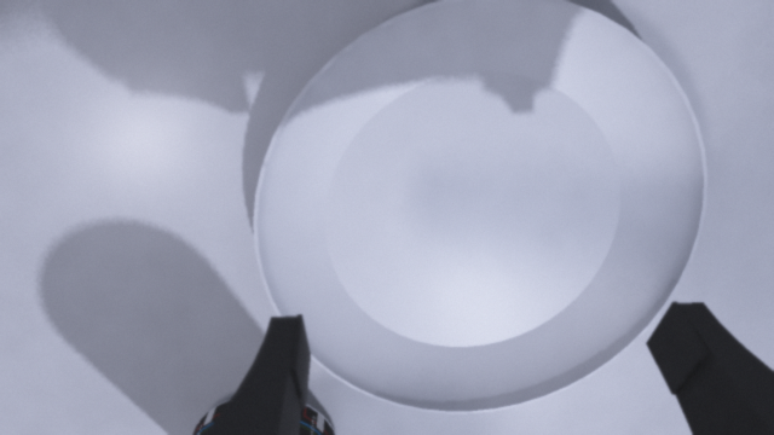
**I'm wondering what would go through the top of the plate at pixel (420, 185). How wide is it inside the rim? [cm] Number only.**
15.4

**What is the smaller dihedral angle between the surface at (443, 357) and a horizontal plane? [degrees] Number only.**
23

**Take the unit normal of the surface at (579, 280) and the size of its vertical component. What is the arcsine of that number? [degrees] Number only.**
90

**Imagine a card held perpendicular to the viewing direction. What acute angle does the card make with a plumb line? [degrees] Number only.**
67

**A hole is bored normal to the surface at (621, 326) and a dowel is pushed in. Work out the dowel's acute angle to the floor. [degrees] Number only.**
52

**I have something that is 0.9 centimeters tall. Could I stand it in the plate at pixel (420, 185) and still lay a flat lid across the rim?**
Yes.

